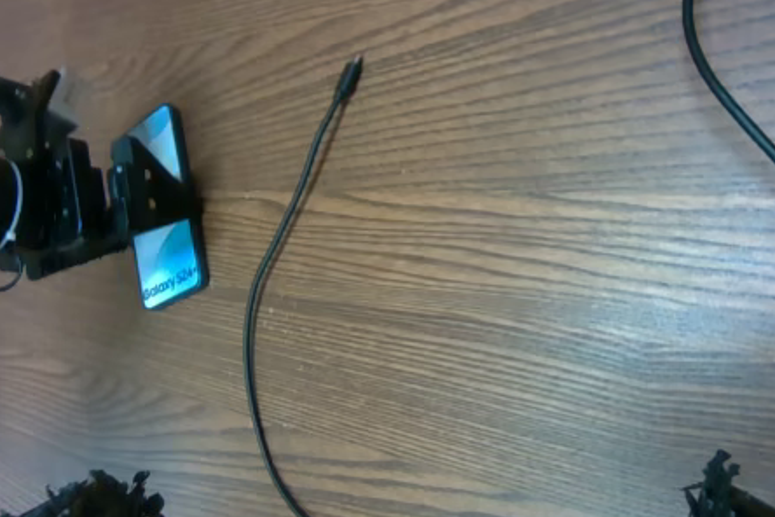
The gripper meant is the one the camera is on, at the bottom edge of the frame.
* **the phone at 170,250 depth estimate:** 17.4 inches
* **lateral correction for the phone at 170,250:** left 7.8 inches
